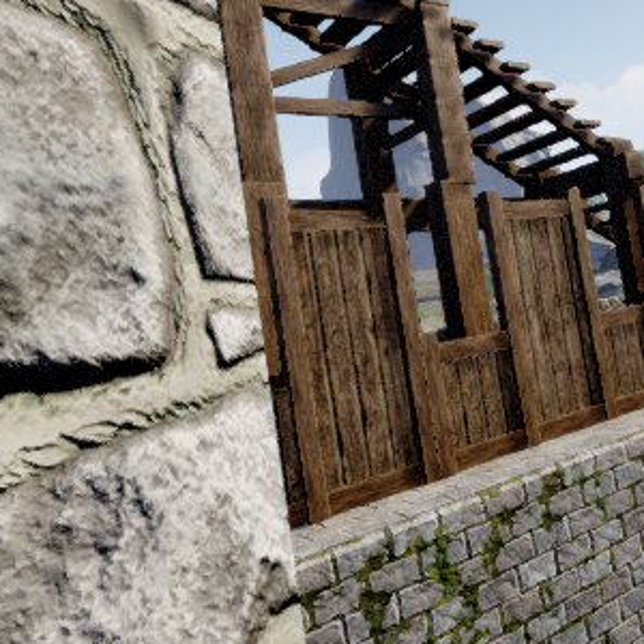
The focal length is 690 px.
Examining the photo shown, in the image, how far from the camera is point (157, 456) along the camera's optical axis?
1.45 meters

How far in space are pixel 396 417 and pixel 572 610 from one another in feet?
6.21

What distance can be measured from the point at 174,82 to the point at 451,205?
16.8ft

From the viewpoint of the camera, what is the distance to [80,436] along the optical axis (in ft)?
4.47

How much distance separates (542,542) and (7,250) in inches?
176

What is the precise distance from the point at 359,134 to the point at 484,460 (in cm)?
409

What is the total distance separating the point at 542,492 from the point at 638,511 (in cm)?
109

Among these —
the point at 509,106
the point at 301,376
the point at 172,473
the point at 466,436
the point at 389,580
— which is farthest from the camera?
the point at 509,106

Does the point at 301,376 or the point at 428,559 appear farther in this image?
the point at 301,376

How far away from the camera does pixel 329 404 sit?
495 cm

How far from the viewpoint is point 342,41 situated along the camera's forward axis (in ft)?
25.3

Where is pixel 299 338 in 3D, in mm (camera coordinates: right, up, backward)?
(-113, -91, -4848)

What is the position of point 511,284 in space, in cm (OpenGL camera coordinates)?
(165, 33, -572)

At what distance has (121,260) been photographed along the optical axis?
1.44 m

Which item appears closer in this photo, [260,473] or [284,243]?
[260,473]

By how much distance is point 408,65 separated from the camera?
7609 mm

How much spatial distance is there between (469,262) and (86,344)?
5457 millimetres

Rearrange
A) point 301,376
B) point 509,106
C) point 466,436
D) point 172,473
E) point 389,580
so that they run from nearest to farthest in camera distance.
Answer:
1. point 172,473
2. point 389,580
3. point 301,376
4. point 466,436
5. point 509,106

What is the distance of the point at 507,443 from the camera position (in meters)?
5.60

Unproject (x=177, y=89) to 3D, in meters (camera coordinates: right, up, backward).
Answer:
(-0.31, 0.53, -1.59)

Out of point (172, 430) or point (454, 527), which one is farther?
point (454, 527)

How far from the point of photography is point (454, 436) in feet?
17.7

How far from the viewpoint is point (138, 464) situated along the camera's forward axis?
1424 millimetres
